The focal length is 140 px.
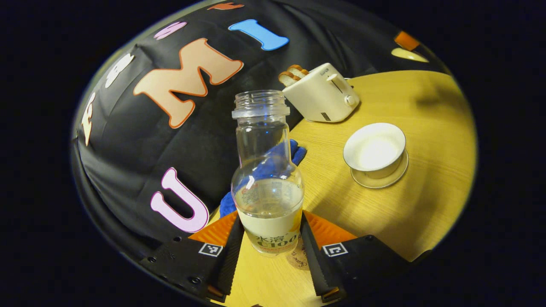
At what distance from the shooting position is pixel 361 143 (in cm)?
15.4

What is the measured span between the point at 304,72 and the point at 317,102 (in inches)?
4.69

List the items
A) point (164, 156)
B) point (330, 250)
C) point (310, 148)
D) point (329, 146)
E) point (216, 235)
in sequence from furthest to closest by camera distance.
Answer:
point (164, 156), point (310, 148), point (329, 146), point (216, 235), point (330, 250)

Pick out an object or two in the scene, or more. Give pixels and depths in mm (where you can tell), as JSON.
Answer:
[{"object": "coaster", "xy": [298, 259]}, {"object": "water bottle", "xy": [268, 179]}, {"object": "open teacup", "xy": [375, 149], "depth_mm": 140}]

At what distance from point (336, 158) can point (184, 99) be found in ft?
1.62

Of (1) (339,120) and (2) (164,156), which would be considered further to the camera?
(2) (164,156)

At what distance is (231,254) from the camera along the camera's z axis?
66mm

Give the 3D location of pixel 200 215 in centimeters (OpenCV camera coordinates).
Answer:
(-29.7, 28.0, 45.0)

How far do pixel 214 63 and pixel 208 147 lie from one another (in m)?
0.36

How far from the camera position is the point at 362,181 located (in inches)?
5.96

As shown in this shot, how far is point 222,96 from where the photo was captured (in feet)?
1.34

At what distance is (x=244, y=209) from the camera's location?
0.302ft

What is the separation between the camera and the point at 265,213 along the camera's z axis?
0.09 m

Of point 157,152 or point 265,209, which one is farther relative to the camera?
point 157,152

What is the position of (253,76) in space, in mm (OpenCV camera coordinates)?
(-75, -331, 425)

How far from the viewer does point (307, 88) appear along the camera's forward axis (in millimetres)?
275

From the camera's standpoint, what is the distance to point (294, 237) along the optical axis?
0.11 meters

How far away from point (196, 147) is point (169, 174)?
6.65 inches
